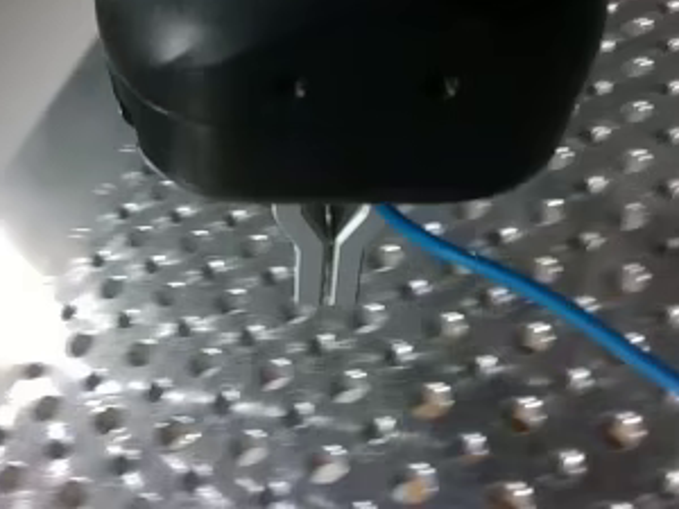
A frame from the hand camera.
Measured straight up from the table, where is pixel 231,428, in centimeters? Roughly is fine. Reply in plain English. It's 0 centimeters up.
